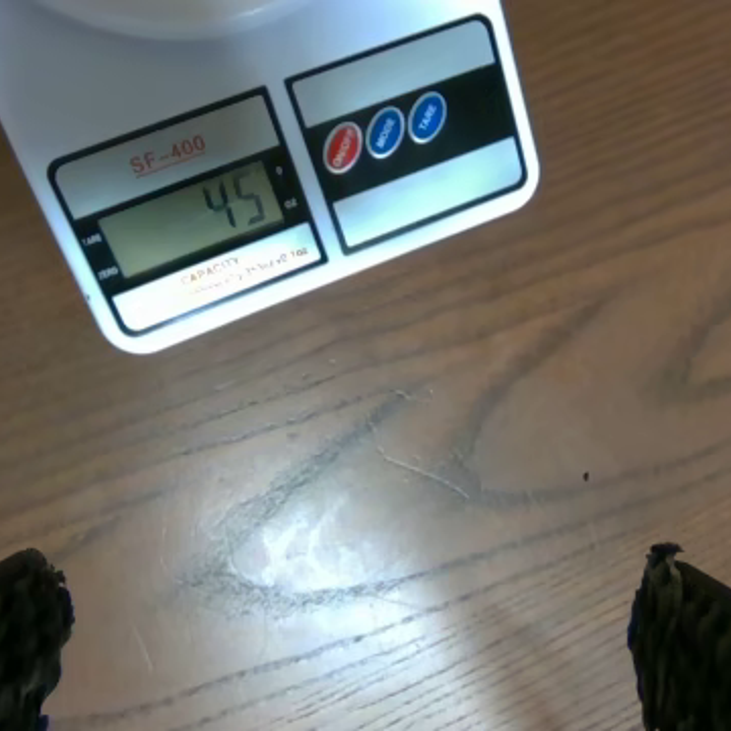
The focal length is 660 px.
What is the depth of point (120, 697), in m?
0.234
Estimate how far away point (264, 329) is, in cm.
22.5
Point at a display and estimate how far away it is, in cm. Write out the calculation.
Pixel: (222, 210)
Edges: (112, 249), (272, 191)
Apparent span = √((272 - 112)² + (249 - 191)²) = 170 px
True span ≈ 5.0 cm
Depth = focal length · true span / apparent span = 660 · 5.0 / 170 = 19.4 cm
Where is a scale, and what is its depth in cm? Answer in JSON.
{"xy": [262, 149], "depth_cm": 19.7}
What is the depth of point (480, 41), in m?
0.204
